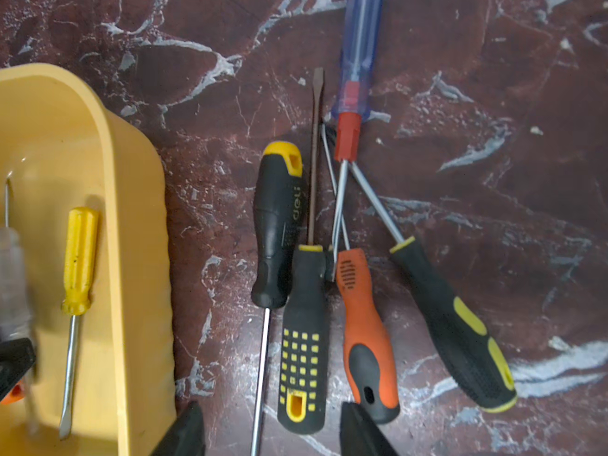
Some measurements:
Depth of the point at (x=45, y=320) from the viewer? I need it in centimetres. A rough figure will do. 21 centimetres from the camera.
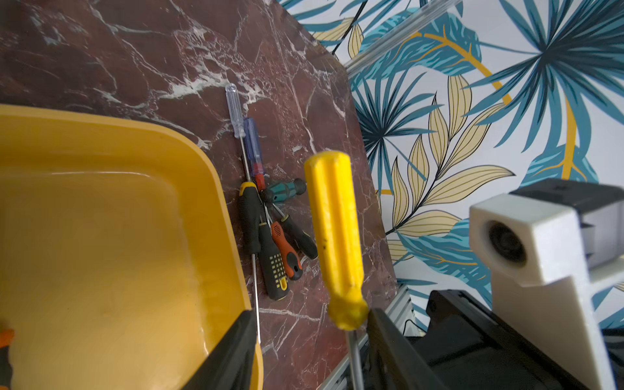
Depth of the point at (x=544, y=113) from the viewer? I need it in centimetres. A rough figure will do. 51 centimetres from the camera.
